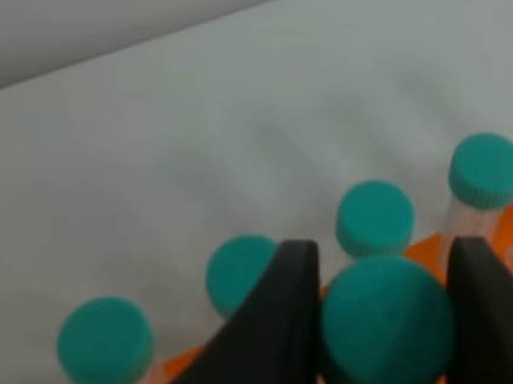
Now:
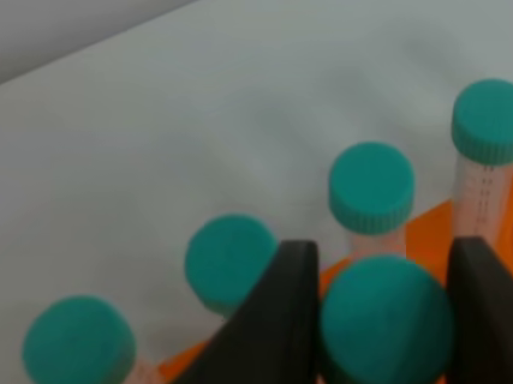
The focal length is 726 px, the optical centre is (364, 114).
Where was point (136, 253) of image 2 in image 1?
[138, 259]
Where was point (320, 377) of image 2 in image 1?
on the gripper
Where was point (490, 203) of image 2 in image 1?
hidden
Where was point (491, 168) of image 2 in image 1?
[482, 211]
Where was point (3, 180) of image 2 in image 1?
[15, 179]
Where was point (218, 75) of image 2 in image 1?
[226, 95]
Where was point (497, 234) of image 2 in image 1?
hidden
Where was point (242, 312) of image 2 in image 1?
on the gripper
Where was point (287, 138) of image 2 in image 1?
[287, 161]
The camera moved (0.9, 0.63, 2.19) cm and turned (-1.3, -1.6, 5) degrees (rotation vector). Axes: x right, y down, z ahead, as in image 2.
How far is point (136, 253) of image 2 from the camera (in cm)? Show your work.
Match in image 1: (138, 259)
Lens distortion: small
Corrected for the turn = (138, 259) rotated by (1.3, 1.6, -5) degrees = (174, 259)
Parallax in x = 174 - 136 = 38 px
Pixels from centre = 174 - 364 = -190 px
Depth = (focal length * move right - pixels from centre * move ahead) / parallax = (726 * 0.9 - (-190) * 2.19) / 38 = (653.4 - (-416.1)) / 38 = 1069.5 / 38 = 28.1 cm
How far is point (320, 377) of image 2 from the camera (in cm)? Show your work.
Match in image 1: it moves with the camera, so can't triangulate
Depth by eye ~ 11.1 cm
